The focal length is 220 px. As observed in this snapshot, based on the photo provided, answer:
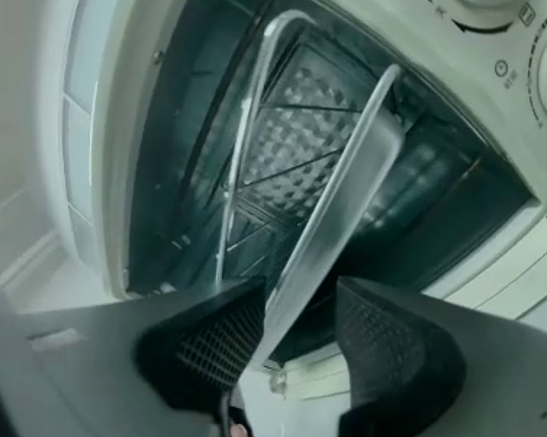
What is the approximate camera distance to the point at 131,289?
0.24 meters

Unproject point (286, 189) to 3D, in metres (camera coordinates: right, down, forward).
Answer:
(0.022, -0.050, 0.378)

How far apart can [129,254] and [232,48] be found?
0.634ft

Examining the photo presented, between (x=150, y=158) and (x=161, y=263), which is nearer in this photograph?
(x=150, y=158)

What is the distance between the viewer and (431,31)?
0.04 metres

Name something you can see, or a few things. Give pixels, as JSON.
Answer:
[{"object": "wire rack", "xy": [244, 92]}, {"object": "baking tray", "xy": [347, 193]}]

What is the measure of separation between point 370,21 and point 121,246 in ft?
0.73

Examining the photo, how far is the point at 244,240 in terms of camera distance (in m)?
0.38

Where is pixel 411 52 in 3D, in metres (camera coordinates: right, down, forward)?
(0.047, -0.056, 0.053)

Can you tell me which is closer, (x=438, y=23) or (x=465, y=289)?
(x=438, y=23)

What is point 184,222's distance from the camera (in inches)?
13.03

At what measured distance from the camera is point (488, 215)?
4.09 inches

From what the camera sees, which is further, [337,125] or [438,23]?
[337,125]

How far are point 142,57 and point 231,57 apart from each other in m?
0.07

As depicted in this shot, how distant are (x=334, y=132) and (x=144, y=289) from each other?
326 millimetres

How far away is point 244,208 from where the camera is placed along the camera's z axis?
41.4 cm

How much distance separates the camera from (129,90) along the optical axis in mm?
84

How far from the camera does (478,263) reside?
0.10 metres
